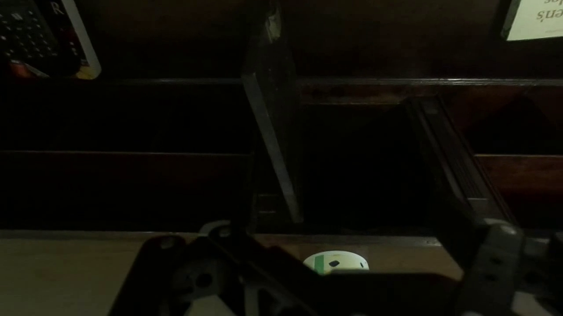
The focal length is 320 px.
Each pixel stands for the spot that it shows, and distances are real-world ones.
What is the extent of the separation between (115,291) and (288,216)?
0.661 feet

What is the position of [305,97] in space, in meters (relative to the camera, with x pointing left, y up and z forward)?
(-0.031, 0.091, 0.461)

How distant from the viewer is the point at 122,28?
0.408 metres

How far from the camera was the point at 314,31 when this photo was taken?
406 mm

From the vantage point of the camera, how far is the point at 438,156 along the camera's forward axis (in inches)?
13.93

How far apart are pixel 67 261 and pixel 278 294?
0.963 ft

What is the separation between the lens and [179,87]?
453mm

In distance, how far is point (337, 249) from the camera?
270mm

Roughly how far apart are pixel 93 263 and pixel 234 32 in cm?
30.1

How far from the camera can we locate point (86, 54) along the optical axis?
1.340 ft

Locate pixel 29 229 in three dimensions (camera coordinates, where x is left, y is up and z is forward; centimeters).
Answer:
(21.4, -5.8, 27.1)

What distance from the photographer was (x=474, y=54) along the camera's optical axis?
41.8 centimetres

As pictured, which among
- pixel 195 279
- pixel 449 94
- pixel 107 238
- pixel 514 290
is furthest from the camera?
pixel 449 94

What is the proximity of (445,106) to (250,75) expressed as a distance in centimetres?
33.1

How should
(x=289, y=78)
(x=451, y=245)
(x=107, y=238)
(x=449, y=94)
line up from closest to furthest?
(x=451, y=245) < (x=107, y=238) < (x=289, y=78) < (x=449, y=94)

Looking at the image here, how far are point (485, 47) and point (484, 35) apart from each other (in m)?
0.017

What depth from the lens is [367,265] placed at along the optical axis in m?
0.279

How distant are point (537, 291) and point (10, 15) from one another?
493 mm

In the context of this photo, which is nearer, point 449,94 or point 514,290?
point 514,290

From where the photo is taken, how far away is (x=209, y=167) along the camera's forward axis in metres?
0.365

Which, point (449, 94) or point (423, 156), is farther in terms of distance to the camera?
point (449, 94)

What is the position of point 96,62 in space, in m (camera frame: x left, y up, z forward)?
(0.247, 0.130, 0.427)

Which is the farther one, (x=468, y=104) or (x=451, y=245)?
(x=468, y=104)
